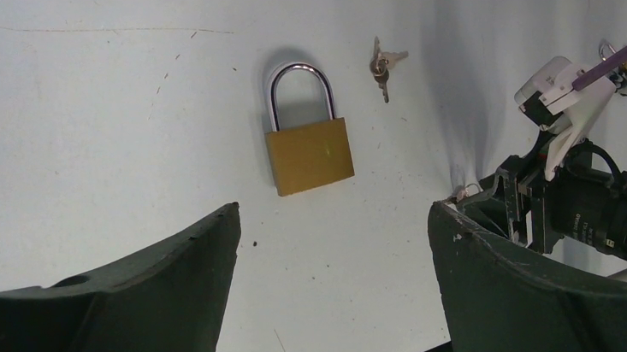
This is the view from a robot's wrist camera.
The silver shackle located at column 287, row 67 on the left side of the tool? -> Yes
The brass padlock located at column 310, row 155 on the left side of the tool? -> Yes
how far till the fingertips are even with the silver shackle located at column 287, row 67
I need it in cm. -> That'd be 16.2 cm.
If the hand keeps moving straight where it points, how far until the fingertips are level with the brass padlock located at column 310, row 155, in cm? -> Roughly 10.9 cm ahead of the tips.
